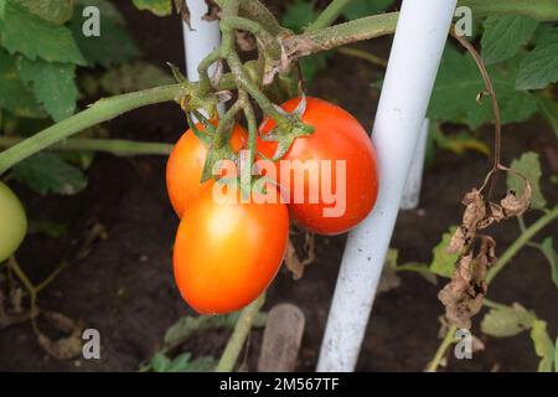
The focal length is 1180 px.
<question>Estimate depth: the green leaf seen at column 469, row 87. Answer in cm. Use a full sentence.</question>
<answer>Relative to the camera, the green leaf seen at column 469, row 87 sits at a depth of 65.2 cm.</answer>
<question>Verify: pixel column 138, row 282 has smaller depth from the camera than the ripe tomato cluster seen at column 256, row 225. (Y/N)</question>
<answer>N.</answer>
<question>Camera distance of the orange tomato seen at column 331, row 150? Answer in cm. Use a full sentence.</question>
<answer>The z-distance from the camera to the orange tomato seen at column 331, row 150 is 49.1 cm.</answer>
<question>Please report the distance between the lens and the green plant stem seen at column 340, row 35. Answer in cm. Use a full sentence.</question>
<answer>From the viewpoint of this photo, the green plant stem seen at column 340, row 35 is 50.9 cm away.</answer>
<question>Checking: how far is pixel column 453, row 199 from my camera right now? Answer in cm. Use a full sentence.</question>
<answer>In this image, the depth of pixel column 453, row 199 is roughly 80.0 cm.</answer>
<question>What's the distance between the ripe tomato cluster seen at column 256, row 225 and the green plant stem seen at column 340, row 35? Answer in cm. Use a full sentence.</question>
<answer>Measured point to point, the ripe tomato cluster seen at column 256, row 225 and the green plant stem seen at column 340, row 35 are 9.3 cm apart.</answer>
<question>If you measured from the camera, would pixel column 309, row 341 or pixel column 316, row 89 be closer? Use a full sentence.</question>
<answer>For pixel column 309, row 341 versus pixel column 316, row 89, closer to the camera is pixel column 309, row 341.</answer>
